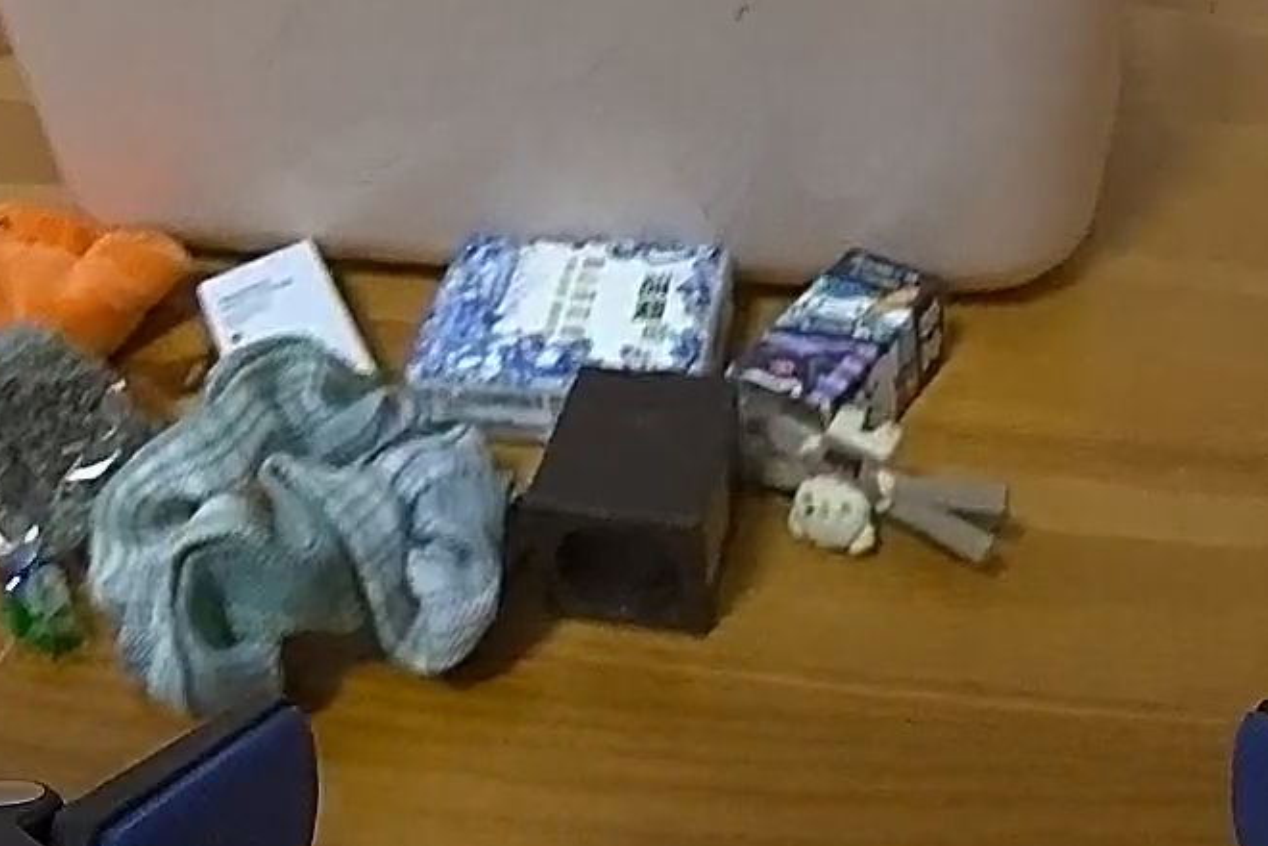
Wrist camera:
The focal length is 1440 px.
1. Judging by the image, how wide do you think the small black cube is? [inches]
1.4 inches.
